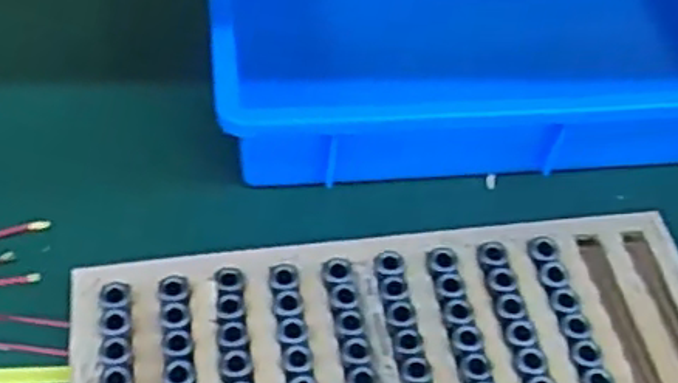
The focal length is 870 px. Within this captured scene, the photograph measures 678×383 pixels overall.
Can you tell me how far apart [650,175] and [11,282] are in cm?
42.0

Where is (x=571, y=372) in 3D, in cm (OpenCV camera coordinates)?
(12.3, 9.6, 46.1)

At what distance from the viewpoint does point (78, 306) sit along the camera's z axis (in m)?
0.478

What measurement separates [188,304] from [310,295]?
2.65 inches

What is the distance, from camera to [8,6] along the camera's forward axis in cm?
77.4

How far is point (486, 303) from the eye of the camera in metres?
0.488

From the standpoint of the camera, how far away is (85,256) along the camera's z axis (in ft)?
1.723

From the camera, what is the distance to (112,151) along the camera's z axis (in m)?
0.580

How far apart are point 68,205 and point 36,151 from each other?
5.6 centimetres

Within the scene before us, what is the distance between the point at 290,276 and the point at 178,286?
62 millimetres

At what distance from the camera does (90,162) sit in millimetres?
574

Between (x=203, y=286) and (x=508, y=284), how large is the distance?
0.172 metres

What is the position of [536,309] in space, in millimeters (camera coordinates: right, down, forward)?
(110, 66, 487)

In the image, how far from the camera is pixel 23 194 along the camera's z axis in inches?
21.88

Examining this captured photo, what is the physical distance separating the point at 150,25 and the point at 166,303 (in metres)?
0.260

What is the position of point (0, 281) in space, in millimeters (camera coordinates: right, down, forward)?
(-199, 53, 512)

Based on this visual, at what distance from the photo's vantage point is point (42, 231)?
53.5cm

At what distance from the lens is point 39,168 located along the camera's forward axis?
1.874ft
